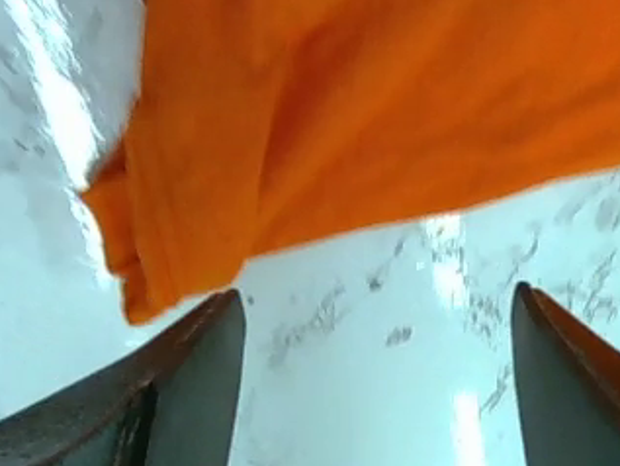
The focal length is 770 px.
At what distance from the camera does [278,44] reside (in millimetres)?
219

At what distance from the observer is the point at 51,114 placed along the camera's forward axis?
0.238 m

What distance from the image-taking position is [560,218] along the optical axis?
0.924ft

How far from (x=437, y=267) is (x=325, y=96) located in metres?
0.090

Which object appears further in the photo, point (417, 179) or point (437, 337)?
point (437, 337)

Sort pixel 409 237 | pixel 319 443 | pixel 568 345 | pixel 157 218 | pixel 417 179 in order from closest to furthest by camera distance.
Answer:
pixel 568 345 < pixel 157 218 < pixel 417 179 < pixel 409 237 < pixel 319 443

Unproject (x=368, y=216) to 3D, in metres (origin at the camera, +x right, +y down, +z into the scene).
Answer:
(0.019, -0.005, 0.247)

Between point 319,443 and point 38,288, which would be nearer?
point 38,288

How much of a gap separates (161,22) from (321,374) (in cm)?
14.2

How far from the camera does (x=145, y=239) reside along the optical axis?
0.225 m

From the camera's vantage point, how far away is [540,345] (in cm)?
11.8

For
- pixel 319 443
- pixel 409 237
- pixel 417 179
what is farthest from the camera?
pixel 319 443

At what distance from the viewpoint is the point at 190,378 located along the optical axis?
109 mm

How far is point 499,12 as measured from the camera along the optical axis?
0.789 ft

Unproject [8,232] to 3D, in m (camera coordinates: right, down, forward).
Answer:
(-0.094, 0.000, 0.250)

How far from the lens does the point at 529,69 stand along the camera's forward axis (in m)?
0.246

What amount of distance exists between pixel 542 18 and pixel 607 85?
35 millimetres

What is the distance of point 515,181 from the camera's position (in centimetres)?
25.8

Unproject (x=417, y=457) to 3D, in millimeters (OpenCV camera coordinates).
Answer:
(45, 92, 315)

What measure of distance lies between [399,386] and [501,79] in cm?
12.6

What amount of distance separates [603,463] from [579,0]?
197mm

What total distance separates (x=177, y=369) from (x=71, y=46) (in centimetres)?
15.6

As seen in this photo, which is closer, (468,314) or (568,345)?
(568,345)
